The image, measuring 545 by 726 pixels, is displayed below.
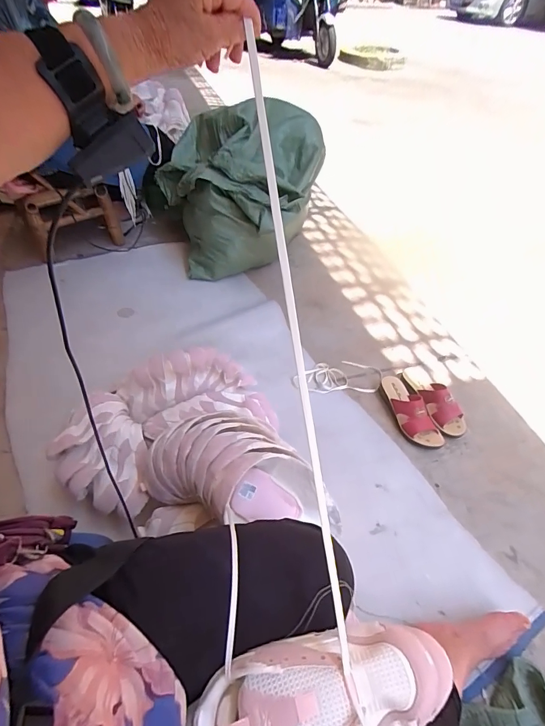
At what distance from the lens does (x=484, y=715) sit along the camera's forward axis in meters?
0.60

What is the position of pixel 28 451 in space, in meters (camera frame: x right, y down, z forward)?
(-0.543, 0.196, 0.842)

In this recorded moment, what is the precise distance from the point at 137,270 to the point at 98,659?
129.9cm

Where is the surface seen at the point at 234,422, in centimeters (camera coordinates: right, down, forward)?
(-6.8, 10.5, 67.0)

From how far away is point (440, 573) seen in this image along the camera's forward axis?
755 millimetres

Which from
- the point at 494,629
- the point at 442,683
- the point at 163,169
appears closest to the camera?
the point at 442,683

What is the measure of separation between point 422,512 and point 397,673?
552 millimetres

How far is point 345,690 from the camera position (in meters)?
0.33

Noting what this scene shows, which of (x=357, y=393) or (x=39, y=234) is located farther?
(x=39, y=234)

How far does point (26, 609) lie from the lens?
0.935ft

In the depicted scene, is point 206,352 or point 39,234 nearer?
point 206,352

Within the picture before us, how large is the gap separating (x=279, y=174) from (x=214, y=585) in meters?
1.15

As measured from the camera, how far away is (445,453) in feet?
3.10

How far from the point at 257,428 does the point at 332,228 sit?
1271mm

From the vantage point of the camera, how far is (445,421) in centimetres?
96.8

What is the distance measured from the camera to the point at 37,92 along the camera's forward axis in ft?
0.88

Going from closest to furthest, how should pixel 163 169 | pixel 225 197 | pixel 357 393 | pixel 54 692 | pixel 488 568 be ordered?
pixel 54 692, pixel 488 568, pixel 357 393, pixel 225 197, pixel 163 169

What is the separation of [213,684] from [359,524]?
52.7cm

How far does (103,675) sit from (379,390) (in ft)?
2.91

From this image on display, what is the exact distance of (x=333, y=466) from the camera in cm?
89.2

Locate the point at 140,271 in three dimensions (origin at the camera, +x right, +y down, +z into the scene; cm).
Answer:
(-48.7, -33.7, 139.6)

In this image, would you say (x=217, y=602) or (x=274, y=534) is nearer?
(x=217, y=602)

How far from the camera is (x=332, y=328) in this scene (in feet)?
4.04
